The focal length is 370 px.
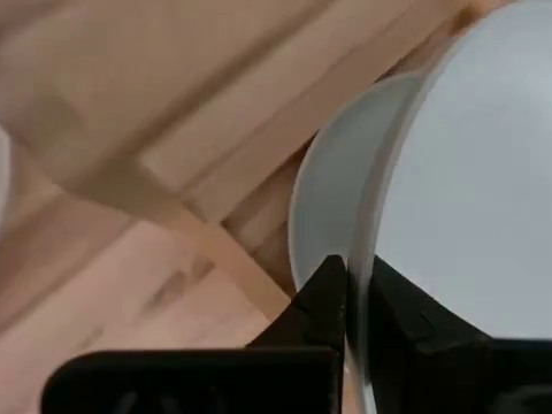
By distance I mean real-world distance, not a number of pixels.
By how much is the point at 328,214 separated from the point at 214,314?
0.085 meters

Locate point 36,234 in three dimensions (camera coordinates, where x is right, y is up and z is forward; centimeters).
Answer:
(-12.6, -1.4, 21.0)

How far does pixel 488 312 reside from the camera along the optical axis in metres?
0.140

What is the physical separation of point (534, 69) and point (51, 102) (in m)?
0.241

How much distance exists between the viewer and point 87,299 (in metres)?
0.207

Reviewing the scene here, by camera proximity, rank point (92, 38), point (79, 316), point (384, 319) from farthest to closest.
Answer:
point (92, 38) > point (79, 316) > point (384, 319)

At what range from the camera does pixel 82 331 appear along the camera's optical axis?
20.4 cm

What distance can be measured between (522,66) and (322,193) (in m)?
0.115

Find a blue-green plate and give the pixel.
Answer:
(338, 196)

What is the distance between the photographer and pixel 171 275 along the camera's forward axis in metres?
0.213

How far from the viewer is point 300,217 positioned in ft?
0.705

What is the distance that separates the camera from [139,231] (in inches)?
8.48

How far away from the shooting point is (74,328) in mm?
204

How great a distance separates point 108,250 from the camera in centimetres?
21.2

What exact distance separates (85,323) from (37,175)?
8.4 cm

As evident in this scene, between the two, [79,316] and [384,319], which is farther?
[79,316]

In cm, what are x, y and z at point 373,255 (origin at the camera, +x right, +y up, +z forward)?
(2.3, -1.1, 8.6)
